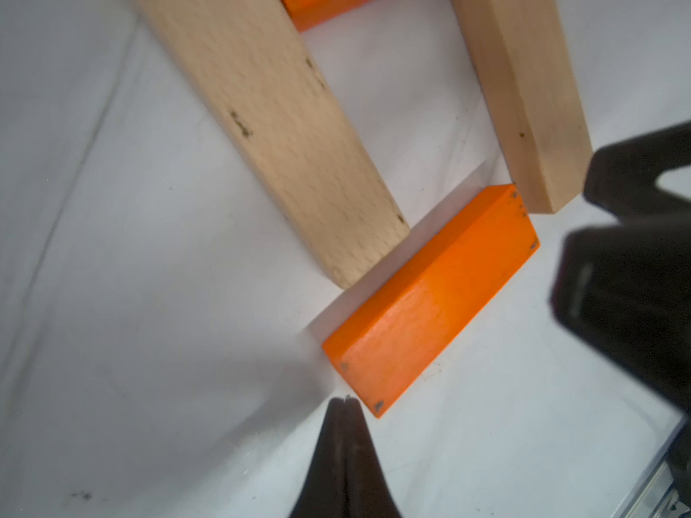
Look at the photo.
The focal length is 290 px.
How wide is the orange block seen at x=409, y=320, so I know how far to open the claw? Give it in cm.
3.0 cm

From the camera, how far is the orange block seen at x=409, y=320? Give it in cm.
9.9 cm

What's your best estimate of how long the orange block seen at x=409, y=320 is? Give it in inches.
3.4 in

